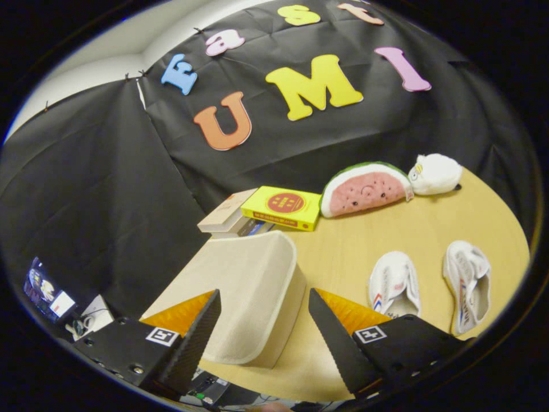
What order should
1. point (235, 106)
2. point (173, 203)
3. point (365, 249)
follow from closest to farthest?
point (365, 249) < point (235, 106) < point (173, 203)

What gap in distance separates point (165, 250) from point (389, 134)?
1343mm

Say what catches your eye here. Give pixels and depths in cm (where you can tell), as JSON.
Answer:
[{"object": "yellow book", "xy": [282, 208], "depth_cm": 62.0}, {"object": "lit screen", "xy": [47, 294]}, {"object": "white plush", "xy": [435, 174]}, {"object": "watermelon-slice plush", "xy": [363, 190], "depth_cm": 50.0}, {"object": "cream fabric storage box", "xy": [246, 294], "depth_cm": 22.2}, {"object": "wooden table", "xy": [412, 229], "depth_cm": 38.0}]

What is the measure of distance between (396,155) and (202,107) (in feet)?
3.295

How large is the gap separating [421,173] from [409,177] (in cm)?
6.2

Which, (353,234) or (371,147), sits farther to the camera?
(371,147)

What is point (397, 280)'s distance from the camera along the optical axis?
22.7 cm

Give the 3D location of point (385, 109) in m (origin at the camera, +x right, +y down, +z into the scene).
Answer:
(0.477, -0.472, 0.565)

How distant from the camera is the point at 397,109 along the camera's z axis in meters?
0.539

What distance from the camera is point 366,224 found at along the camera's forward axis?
0.498 meters

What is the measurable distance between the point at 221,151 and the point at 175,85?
0.611 meters

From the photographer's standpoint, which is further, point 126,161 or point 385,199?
point 126,161

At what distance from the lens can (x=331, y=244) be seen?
0.486 m

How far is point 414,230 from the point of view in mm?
374

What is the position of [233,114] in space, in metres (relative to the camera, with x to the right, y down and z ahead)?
(-0.199, -0.524, 0.791)

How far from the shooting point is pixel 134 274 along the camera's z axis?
76.2 centimetres

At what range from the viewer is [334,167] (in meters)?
0.784

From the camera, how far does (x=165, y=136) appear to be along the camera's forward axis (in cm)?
90.0
